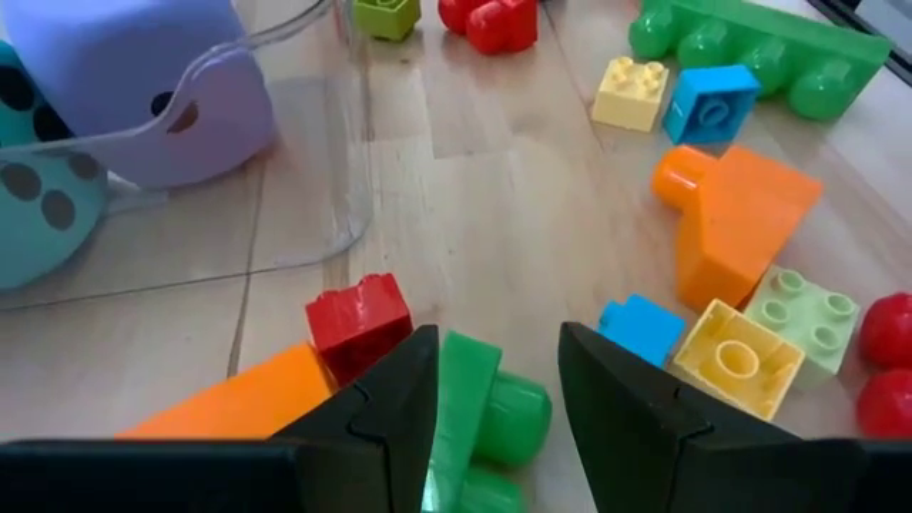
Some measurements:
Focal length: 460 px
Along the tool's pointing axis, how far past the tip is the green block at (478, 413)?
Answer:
0.013 m.
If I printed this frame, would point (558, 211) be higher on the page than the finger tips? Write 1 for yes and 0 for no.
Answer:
1.
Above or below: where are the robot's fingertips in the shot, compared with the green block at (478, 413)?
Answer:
Above.
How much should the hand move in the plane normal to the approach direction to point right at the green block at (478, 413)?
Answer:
Left: 0.005 m and down: 0.031 m.
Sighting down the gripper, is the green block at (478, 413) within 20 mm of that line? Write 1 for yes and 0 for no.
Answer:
0
